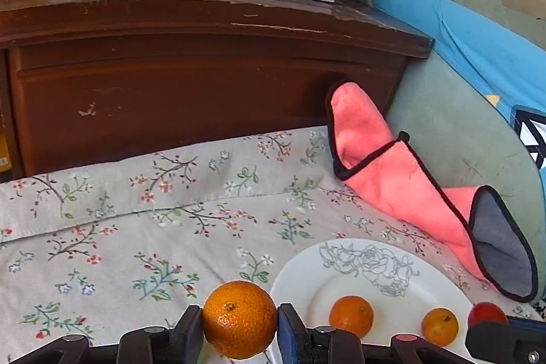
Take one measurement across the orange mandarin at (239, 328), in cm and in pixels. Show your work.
Real span ≈ 3.1 cm
Edges: (239, 280), (239, 359)
Span in the image = 359 - 280 = 79 px
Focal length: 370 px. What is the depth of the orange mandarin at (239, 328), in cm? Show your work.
Depth = focal length · real span / span in the image = 370 · 3.1 / 79 = 14.5 cm
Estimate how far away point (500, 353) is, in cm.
12.9
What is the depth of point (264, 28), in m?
0.291
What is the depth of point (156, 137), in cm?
33.7
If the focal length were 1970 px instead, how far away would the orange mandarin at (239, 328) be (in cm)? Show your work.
Depth = focal length · real span / span in the image = 1970 · 3.1 / 79 = 77.3 cm
